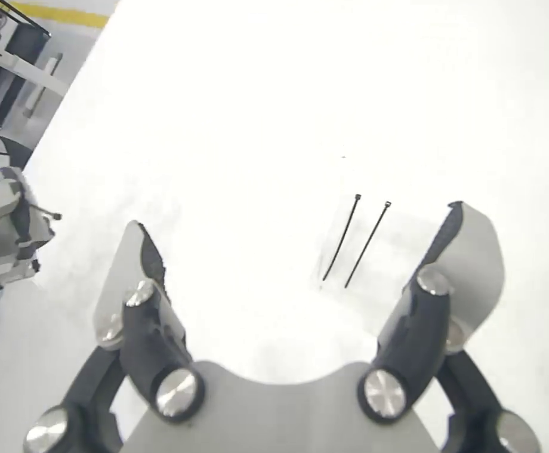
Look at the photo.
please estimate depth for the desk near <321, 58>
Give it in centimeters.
~31.8 centimeters.
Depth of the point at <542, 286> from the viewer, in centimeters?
~20.8 centimeters.
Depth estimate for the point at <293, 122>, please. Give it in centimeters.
~32.1 centimeters.
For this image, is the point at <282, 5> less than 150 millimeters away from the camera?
No.
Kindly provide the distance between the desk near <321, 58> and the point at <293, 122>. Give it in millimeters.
~90 millimeters.
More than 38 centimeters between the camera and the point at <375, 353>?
No.
